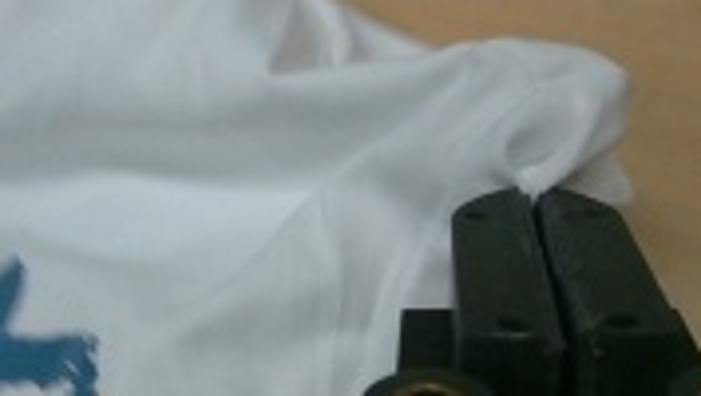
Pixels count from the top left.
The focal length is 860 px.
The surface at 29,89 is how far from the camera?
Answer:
16.2 cm
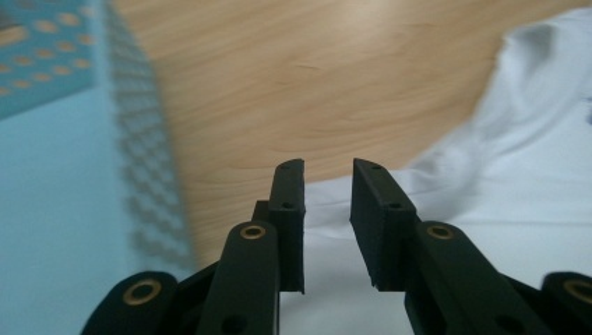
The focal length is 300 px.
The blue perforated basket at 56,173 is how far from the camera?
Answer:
22.0 cm
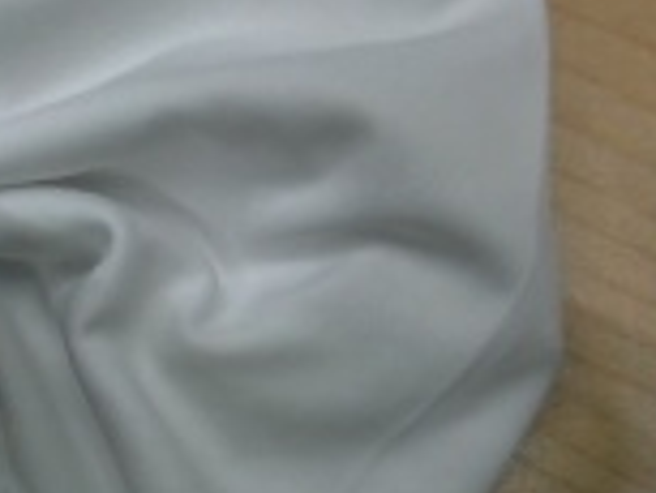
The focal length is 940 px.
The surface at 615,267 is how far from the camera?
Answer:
12.4 cm
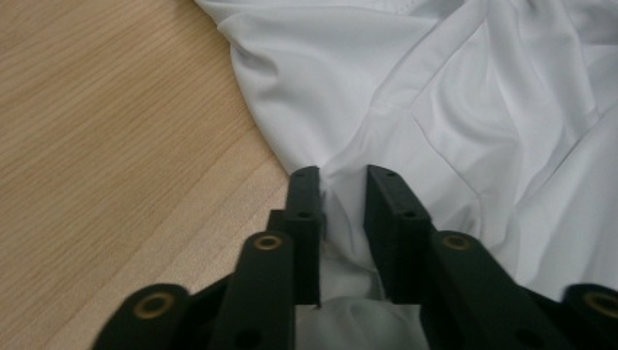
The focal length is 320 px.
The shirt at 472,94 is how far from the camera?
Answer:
11.6 cm
